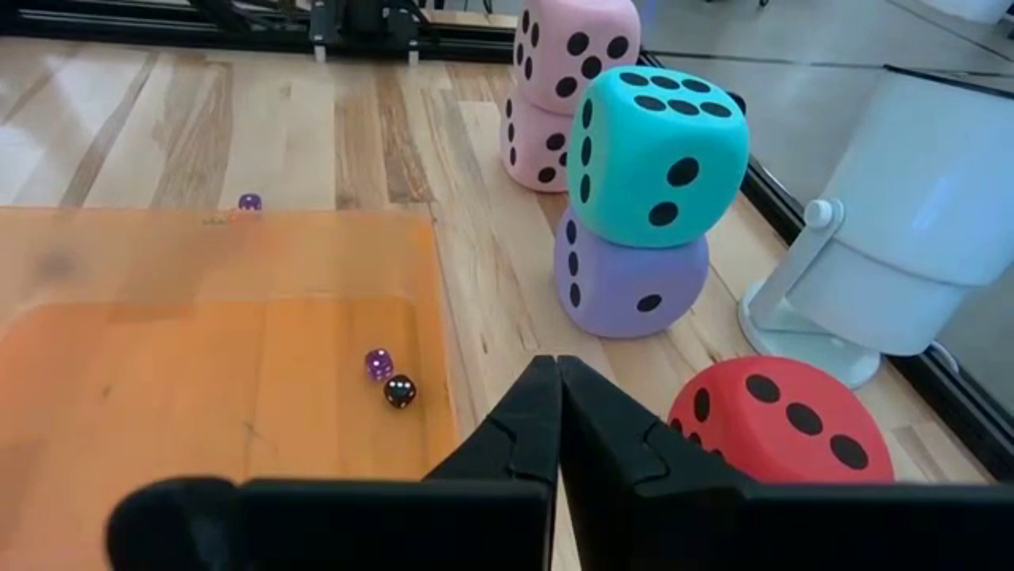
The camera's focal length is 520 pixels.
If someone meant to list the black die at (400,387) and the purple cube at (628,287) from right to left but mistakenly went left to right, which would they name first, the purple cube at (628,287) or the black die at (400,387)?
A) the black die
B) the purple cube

A

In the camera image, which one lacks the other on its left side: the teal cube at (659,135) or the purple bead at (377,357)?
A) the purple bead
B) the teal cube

A

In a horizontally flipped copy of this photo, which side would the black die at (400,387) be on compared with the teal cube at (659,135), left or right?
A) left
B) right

B

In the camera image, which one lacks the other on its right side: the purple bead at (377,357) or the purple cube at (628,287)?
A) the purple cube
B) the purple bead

A

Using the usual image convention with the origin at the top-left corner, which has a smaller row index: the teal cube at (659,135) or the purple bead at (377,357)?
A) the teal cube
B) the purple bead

A

